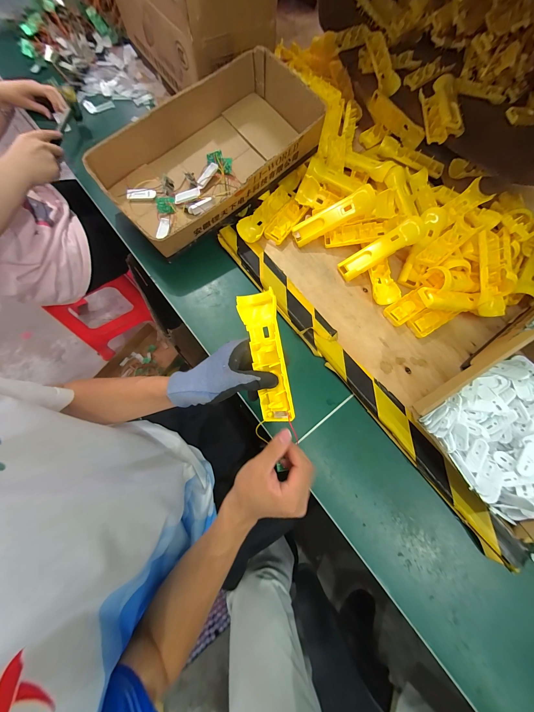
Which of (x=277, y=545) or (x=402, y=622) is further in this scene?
(x=402, y=622)

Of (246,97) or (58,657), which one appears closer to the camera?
(58,657)

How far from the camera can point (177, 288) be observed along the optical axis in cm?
48.7

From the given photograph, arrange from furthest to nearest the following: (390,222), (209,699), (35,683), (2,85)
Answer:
(209,699) → (2,85) → (390,222) → (35,683)

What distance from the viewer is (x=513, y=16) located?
617 mm

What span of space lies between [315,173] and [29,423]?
62.1 centimetres

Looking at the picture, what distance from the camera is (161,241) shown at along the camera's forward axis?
0.42 m

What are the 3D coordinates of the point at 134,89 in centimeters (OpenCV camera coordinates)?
(-34.5, -69.2, 63.6)

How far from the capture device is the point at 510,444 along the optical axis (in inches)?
13.94

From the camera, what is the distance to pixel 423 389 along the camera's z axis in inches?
16.97

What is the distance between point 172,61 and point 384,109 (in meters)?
0.51

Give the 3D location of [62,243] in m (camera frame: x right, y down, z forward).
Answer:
(-0.557, -0.306, 0.667)

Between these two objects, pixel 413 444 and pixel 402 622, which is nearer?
pixel 413 444

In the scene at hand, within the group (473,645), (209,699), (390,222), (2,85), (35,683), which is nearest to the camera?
(35,683)

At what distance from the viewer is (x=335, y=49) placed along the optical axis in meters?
0.62

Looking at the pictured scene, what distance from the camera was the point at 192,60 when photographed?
1.634ft

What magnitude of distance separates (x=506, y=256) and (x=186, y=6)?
72.6cm

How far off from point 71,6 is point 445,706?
2049 mm

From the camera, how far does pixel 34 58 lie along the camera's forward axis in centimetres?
66.2

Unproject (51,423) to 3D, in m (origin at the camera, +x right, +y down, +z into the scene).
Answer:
(-0.235, 0.074, 0.267)

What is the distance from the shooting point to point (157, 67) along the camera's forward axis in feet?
2.02

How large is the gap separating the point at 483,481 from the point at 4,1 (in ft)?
5.58

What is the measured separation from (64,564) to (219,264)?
477mm
